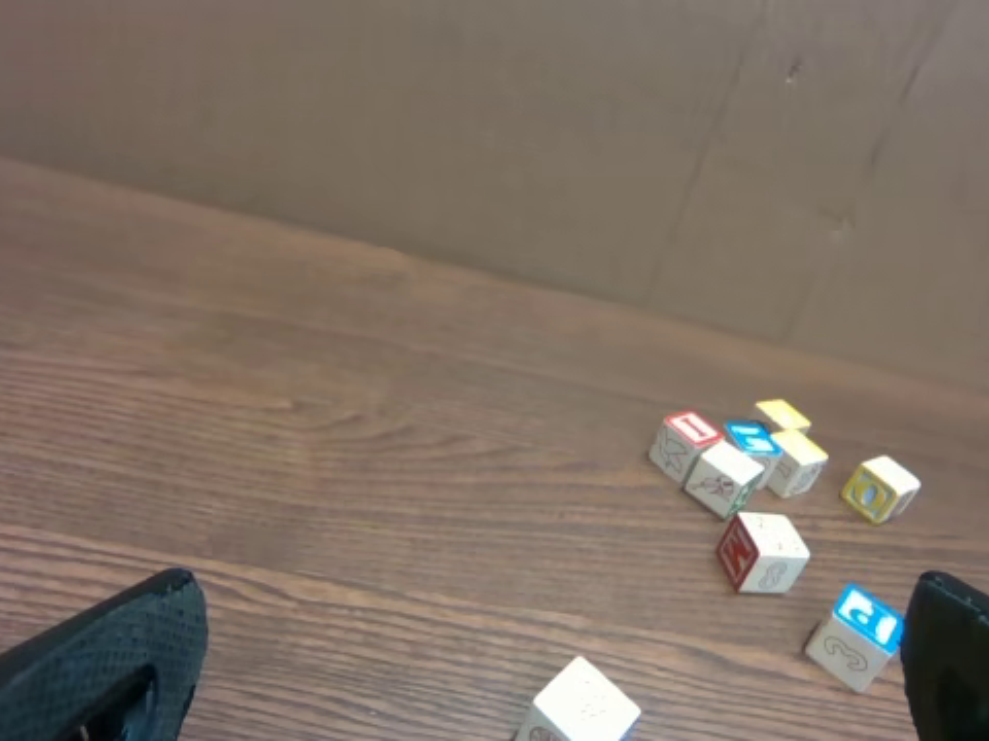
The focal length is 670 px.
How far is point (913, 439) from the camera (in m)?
0.55
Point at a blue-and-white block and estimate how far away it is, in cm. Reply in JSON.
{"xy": [864, 616], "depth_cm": 31.2}
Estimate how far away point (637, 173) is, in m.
0.57
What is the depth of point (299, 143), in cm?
56.4
